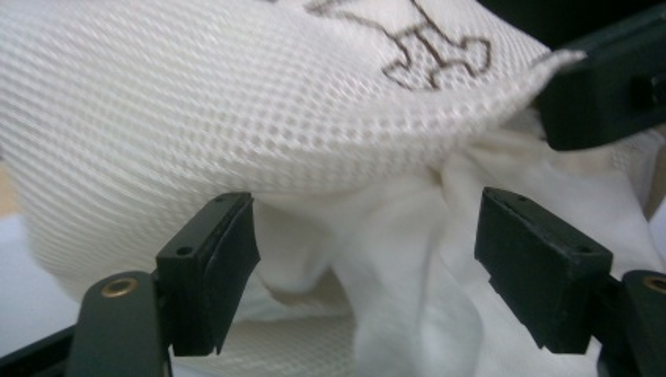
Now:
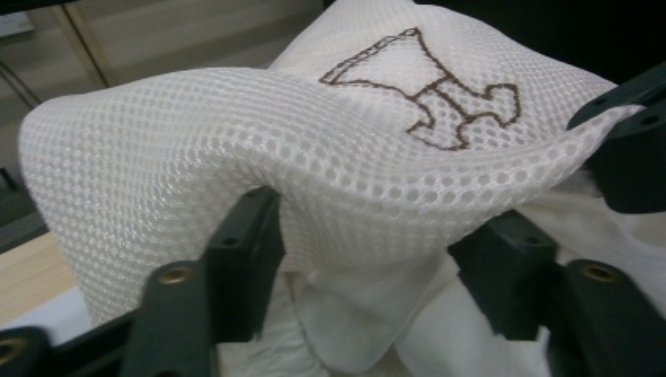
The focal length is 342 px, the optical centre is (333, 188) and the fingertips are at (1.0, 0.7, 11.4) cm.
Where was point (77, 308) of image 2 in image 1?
[17, 234]
